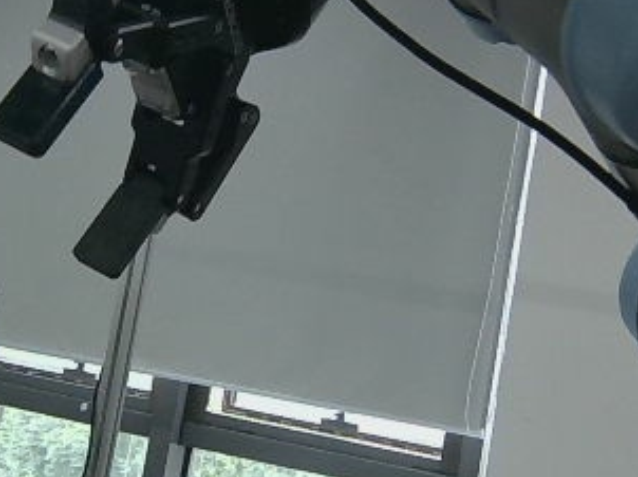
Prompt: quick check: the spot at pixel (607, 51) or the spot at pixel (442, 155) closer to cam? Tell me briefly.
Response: The spot at pixel (607, 51) is nearer.

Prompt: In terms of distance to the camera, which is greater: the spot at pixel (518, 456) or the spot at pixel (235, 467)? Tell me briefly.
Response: That would be the spot at pixel (235, 467).

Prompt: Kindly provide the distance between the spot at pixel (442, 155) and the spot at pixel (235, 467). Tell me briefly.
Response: It's about 1.05 meters.

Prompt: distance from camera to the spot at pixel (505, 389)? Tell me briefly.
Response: That's 2.37 meters.

